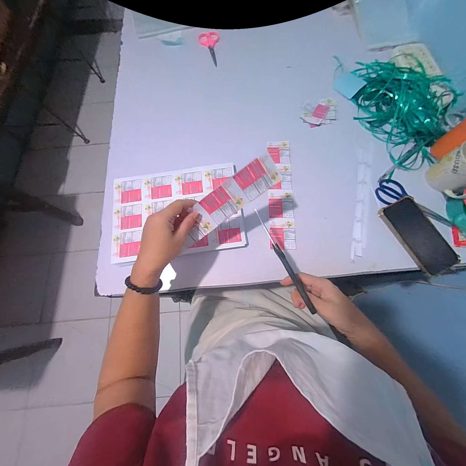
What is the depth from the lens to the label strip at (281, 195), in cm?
48.3
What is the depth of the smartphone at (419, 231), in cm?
42.2
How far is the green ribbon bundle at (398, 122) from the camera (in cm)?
51.7
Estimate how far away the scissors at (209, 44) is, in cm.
63.1
